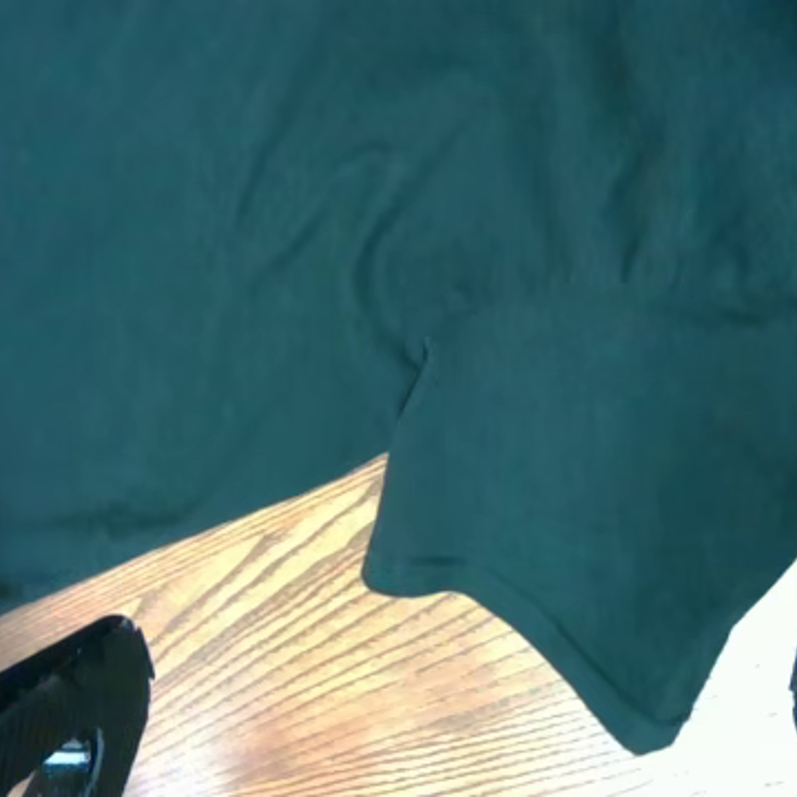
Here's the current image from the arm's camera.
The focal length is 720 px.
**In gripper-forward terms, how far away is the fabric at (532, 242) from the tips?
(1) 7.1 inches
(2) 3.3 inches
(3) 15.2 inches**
1

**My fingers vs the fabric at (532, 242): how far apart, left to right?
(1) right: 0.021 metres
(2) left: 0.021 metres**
1

